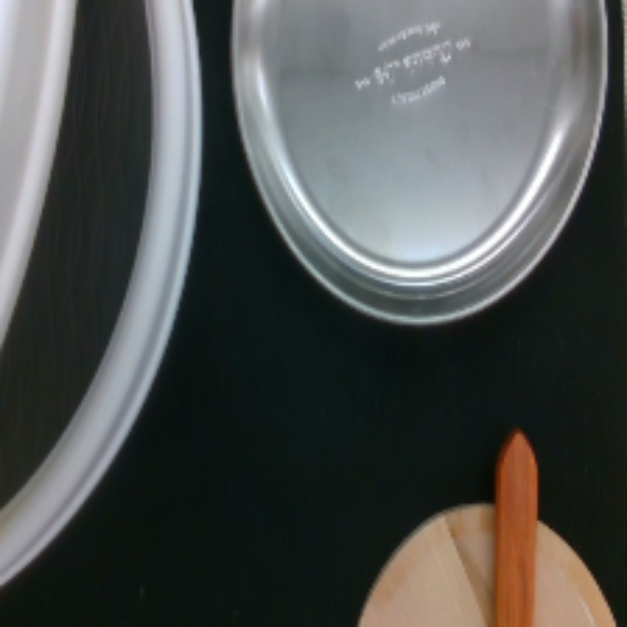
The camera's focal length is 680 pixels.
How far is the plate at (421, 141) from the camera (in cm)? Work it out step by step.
True size ≈ 15.6 cm
Edges: (250, 162), (589, 162)
Size in the image = 589 − 250 = 339 px
Distance from the camera = focal length × true size ÷ size in the image = 680 × 15.6 ÷ 339 = 31.3 cm
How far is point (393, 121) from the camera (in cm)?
32.1
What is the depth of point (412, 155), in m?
0.321
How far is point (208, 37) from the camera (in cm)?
32.3
